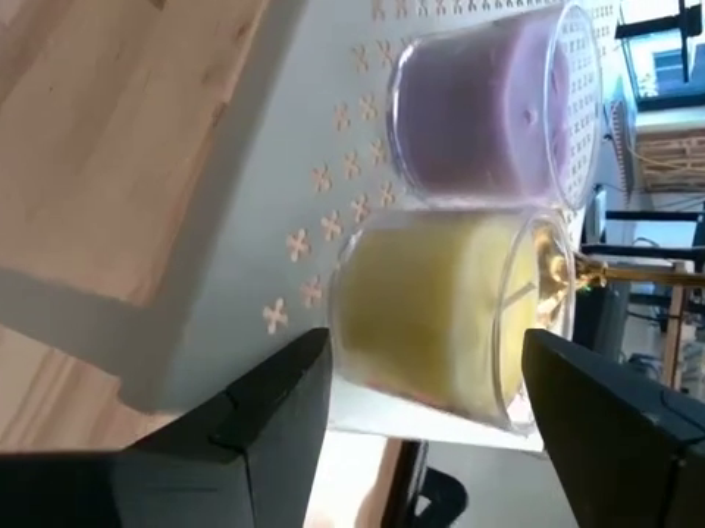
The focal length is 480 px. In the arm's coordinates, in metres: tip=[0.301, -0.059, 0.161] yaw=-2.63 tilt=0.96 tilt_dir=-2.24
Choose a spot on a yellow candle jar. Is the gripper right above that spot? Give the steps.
Yellow candle jar: at (456, 277)
Where the gripper would land: (103, 293)
Gap right in the picture ≈ -0.009 m (measured parallel to the ground, though from here the point appears right of the landing spot)
Gap up in the picture ≈ 0.017 m
Picture right, in the arm's axes = (cos(yaw), sin(yaw)) = (cos(-2.63), sin(-2.63)) = (-0.872, -0.490)
Picture up, in the arm's axes = (-sin(yaw), cos(yaw)) = (0.490, -0.872)
Move = gap right · picture right + gap up · picture up = -0.009 · (-0.872, -0.490) + 0.017 · (0.490, -0.872) = (0.016, -0.010) m
Target = tip + move = (0.301, -0.059) + (0.016, -0.010) = (0.317, -0.069) m
Length of the move = √(0.016² + (-0.010)²) = 0.019 m
Lined up (within 0.02 m)? 0.019 < 0.02, so yes
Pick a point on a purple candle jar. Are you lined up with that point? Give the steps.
Purple candle jar: at (494, 110)
Where the gripper would land: (103, 293)
Gap right in the picture ≈ 0.015 m
Gap up in the picture ≈ 0.056 m
Picture right, in the arm's axes = (cos(yaw), sin(yaw)) = (cos(-2.63), sin(-2.63)) = (-0.872, -0.490)
Picture up, in the arm's axes = (-sin(yaw), cos(yaw)) = (0.490, -0.872)
Move = gap right · picture right + gap up · picture up = 0.015 · (-0.872, -0.490) + 0.056 · (0.490, -0.872) = (0.014, -0.056) m
Target = tip + move = (0.301, -0.059) + (0.014, -0.056) = (0.315, -0.115) m
Length of the move = √(0.014² + (-0.056)²) = 0.058 m
Lined up (within 0.02 m)? 0.058 ≥ 0.02, so no
